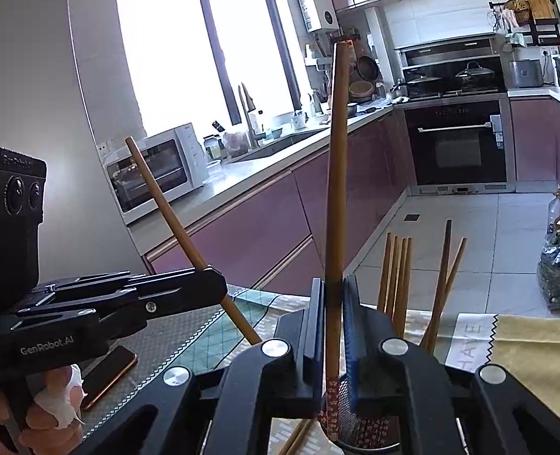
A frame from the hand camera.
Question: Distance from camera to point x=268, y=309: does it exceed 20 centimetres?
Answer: Yep.

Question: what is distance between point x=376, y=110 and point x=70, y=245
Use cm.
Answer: 202.5 centimetres.

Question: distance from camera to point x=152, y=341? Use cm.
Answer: 53.0 centimetres.

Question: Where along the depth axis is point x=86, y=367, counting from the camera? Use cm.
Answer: 48.9 centimetres.

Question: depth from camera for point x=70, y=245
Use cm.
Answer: 60.0 centimetres.

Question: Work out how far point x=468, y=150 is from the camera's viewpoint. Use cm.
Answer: 201.4 centimetres.

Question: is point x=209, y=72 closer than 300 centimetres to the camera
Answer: Yep.

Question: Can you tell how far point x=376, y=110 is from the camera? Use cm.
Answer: 203.6 centimetres.

